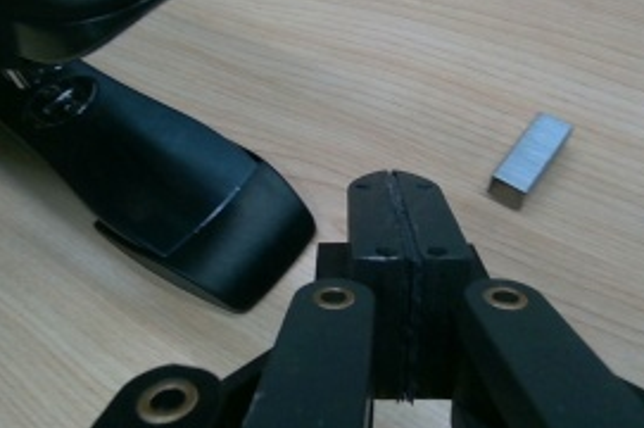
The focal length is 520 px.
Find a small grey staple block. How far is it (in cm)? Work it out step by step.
Pixel: (519, 172)
Edge pixels: (513, 146), (545, 171)
Size in the image = √((545 − 513)² + (171 − 146)²) = 41 px
Physical size ≈ 1.3 cm
Distance = focal length × physical size ÷ size in the image = 520 × 1.3 ÷ 41 = 16.5 cm
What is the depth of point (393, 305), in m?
0.07
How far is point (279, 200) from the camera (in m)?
0.17
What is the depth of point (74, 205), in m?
0.18
